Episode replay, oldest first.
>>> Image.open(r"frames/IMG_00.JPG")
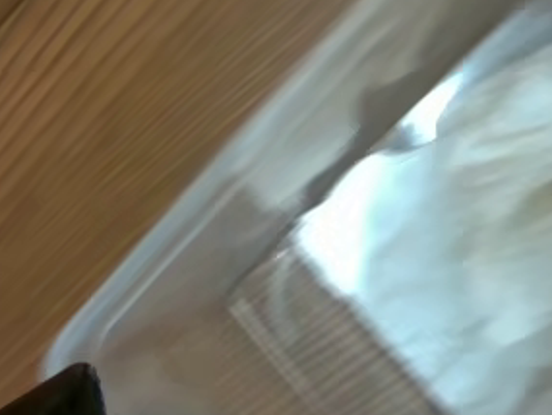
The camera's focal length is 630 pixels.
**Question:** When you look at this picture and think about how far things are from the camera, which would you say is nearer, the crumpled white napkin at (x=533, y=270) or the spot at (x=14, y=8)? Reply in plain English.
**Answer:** The crumpled white napkin at (x=533, y=270) sits closer.

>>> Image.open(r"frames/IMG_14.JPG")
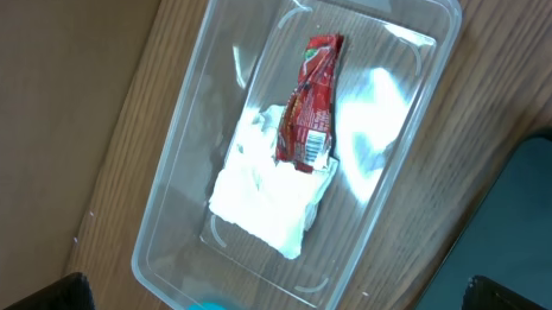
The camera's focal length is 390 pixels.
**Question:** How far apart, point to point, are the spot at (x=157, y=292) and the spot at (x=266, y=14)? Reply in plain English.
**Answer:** Approximately 0.287 m.

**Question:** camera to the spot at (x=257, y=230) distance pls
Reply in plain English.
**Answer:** Looks like 0.416 m.

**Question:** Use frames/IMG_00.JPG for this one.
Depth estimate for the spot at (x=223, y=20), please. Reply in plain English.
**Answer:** It's 0.267 m away.

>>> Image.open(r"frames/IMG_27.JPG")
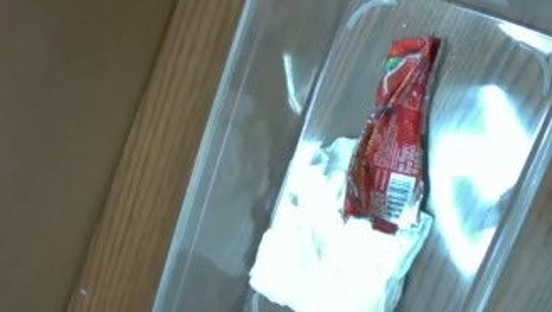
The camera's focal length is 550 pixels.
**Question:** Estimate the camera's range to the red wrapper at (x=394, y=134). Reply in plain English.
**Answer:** Its depth is about 0.347 m.

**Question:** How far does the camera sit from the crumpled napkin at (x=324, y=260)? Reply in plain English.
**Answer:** Roughly 0.385 m from the viewpoint.

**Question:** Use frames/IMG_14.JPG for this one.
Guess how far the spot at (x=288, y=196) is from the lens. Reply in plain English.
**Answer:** Looks like 0.391 m.

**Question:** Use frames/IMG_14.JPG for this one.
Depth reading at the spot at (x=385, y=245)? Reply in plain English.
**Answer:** 0.371 m, roughly.

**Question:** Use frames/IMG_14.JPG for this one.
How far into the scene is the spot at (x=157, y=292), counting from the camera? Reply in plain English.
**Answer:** Approximately 0.357 m.

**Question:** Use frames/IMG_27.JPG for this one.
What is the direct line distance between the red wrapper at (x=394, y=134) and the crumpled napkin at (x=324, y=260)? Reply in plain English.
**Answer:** 0.105 m or so.

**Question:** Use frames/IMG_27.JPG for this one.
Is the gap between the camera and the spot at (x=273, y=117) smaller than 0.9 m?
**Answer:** Yes.

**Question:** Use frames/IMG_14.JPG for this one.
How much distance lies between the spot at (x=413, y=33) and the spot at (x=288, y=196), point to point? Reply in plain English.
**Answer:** 0.192 m

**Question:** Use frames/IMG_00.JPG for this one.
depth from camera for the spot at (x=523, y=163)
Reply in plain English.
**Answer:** About 0.215 m.

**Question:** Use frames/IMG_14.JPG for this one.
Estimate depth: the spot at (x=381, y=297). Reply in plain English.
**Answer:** That's 0.376 m.

